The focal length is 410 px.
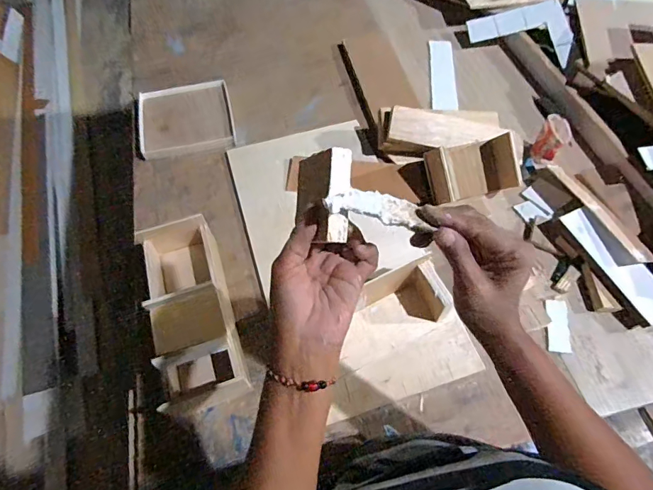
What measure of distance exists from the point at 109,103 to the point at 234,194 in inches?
60.19

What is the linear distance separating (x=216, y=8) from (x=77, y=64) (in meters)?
1.407

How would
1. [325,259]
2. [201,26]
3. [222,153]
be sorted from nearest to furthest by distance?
[325,259] < [222,153] < [201,26]

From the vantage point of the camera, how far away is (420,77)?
836mm

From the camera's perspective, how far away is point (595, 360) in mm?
546

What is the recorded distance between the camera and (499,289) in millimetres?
290

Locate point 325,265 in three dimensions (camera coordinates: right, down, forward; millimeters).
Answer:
(-1, 17, 336)

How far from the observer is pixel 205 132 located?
75.7 cm

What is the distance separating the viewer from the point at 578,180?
2.262ft

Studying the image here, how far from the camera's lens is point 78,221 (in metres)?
1.418

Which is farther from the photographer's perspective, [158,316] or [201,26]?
[201,26]

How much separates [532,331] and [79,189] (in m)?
1.509

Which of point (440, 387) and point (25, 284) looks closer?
point (440, 387)

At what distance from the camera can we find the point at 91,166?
1529 mm

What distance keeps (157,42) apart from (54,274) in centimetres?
85.5

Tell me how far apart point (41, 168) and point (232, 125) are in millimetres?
1147

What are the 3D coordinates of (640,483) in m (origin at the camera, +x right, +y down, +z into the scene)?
(0.235, 0.179, 0.306)

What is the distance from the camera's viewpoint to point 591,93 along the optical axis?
2.436 feet

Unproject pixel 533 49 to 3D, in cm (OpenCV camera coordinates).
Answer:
(41.9, -39.7, 81.9)

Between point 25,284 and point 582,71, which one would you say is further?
point 25,284

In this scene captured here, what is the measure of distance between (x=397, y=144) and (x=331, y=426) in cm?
44.4

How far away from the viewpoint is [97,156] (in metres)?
1.560

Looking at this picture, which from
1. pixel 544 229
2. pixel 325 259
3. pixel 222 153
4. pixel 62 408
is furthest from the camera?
pixel 62 408
